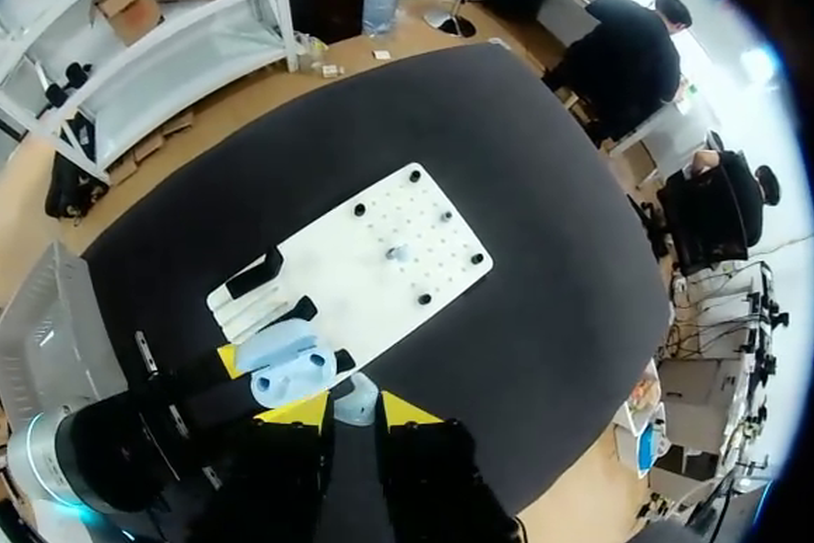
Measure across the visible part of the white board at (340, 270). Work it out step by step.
True size ≈ 15.8 cm
Opposite edges: (309, 225), (392, 345)
Size in pixels = √((392 − 309)² + (345 − 225)²) = 146 px
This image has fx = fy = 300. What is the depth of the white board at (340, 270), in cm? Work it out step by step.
Depth = focal length × true size / size in pixels = 300 × 15.8 / 146 = 32.5 cm
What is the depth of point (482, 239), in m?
0.34
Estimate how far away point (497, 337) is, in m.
0.32
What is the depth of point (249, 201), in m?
0.32
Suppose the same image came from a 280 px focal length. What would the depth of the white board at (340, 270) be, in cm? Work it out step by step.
Depth = focal length × true size / size in pixels = 280 × 15.8 / 146 = 30.3 cm
